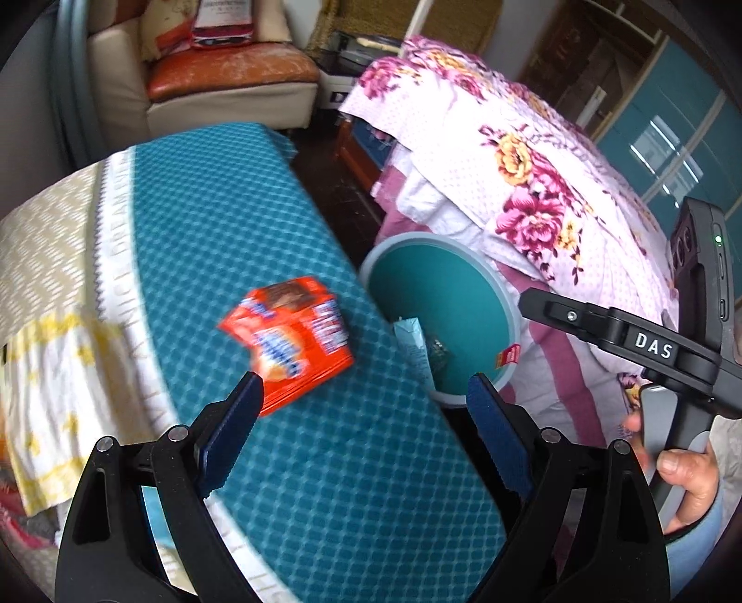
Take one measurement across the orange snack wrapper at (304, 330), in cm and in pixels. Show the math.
Real span: about 6.0 cm
Opposite edges: (251, 356), (340, 314)
Span in pixels = sqrt((340 - 251)^2 + (356 - 314)^2) = 98 px
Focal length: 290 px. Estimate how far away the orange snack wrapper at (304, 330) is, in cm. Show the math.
Depth = focal length * real span / span in pixels = 290 * 6.0 / 98 = 17.8 cm
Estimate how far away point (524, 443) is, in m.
0.07
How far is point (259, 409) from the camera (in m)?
0.10
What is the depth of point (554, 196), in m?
0.35
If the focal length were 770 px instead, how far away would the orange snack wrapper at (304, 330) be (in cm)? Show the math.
Depth = focal length * real span / span in pixels = 770 * 6.0 / 98 = 47.1 cm
